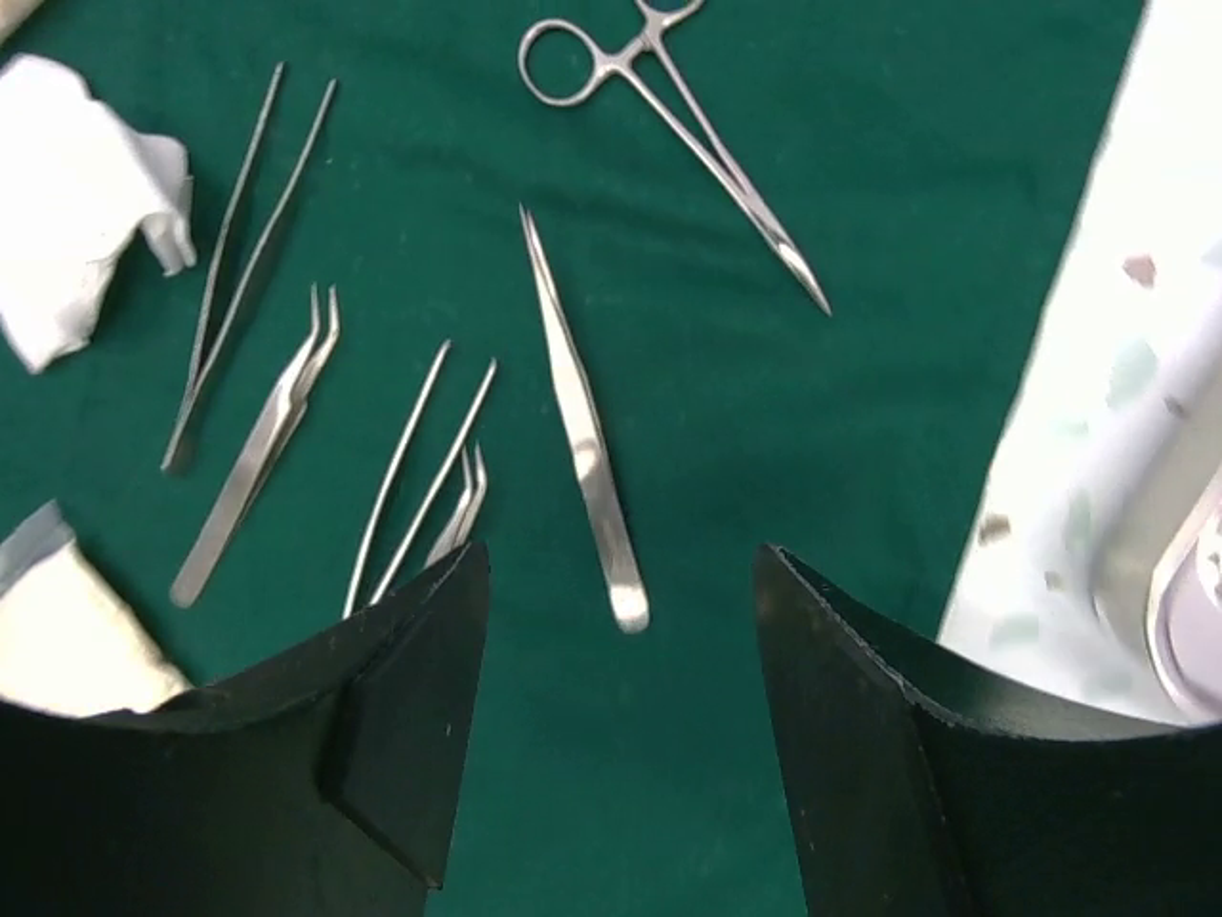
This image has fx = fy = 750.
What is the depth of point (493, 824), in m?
0.242
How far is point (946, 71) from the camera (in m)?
0.214
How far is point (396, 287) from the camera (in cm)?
23.9
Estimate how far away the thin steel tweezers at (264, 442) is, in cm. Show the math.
Real span ≈ 11.8 cm
Opposite edges: (188, 606), (335, 293)
Apparent span = √((335 - 188)² + (606 - 293)²) = 346 px
Distance from the camera = focal length × real span / apparent span = 750 × 11.8 / 346 = 25.6 cm
